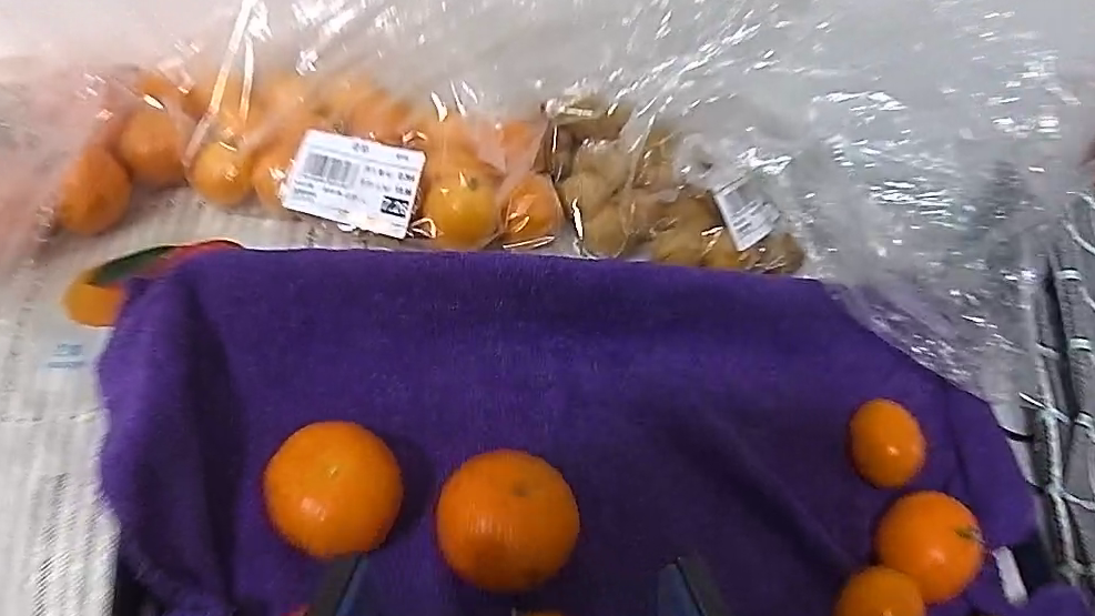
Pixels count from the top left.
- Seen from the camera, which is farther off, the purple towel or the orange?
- the purple towel
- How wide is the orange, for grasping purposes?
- 4.2 cm
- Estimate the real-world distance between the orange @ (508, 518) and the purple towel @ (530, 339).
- 8.6 cm
